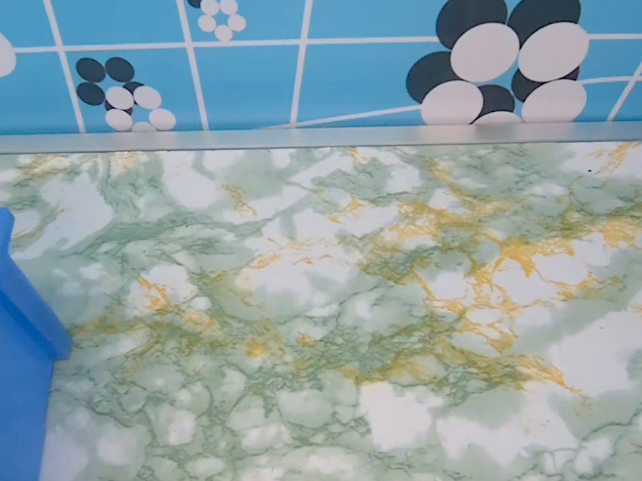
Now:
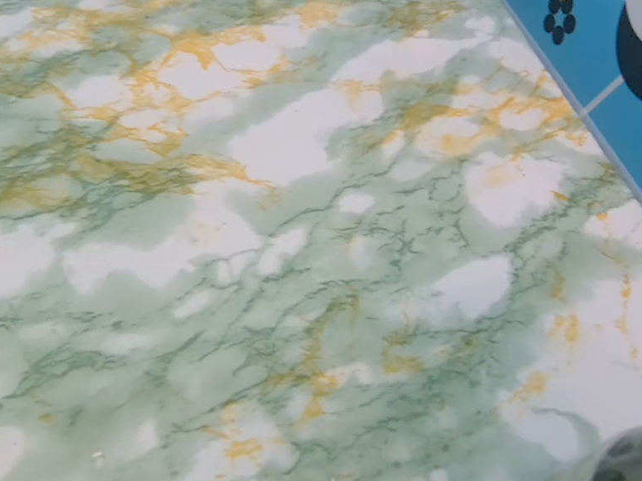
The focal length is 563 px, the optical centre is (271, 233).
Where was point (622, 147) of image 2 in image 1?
out of view
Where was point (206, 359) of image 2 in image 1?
out of view
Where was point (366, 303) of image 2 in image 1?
out of view
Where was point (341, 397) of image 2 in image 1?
out of view
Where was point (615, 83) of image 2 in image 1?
out of view
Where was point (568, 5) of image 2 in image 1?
out of view
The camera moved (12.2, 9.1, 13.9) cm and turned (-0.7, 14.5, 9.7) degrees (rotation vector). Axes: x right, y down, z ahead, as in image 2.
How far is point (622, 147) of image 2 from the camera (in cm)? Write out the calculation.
In image 1: out of view, so can't triangulate
Depth ≈ 38.0 cm
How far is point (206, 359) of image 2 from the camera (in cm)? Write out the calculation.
In image 1: out of view, so can't triangulate
Depth ≈ 22.8 cm
